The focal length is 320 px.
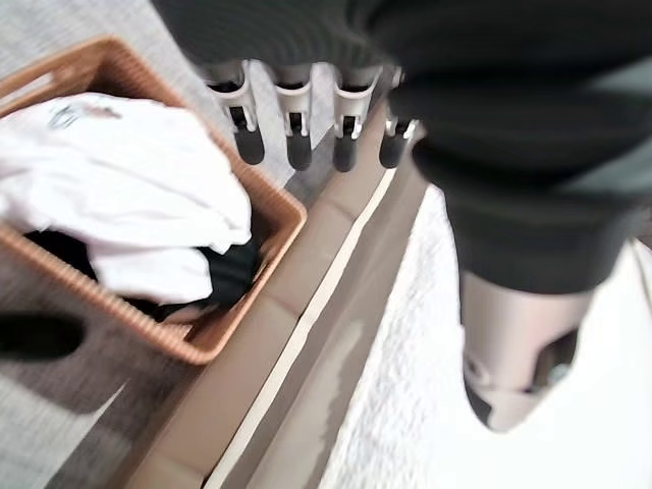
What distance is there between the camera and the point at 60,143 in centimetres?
41.5

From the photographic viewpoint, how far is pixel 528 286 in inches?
2.72

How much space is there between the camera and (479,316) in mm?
82

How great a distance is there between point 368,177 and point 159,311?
0.449 m

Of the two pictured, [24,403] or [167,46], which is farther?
[167,46]

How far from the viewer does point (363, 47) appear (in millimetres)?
67

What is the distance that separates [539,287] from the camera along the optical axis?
0.068 m

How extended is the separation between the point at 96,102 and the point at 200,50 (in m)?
0.515

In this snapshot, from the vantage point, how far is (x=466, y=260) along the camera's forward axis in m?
0.077

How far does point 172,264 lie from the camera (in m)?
0.453

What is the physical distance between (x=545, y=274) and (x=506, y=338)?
0.070ft

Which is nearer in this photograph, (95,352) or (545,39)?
(545,39)

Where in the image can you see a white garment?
[132,168]

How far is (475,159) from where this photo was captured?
61 millimetres

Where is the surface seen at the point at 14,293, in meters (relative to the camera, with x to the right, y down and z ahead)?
(-0.502, 0.049, 0.491)

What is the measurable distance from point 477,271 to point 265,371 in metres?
0.404

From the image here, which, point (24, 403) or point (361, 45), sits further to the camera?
point (24, 403)

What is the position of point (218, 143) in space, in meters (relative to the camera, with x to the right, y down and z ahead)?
(-0.191, -0.200, 0.524)
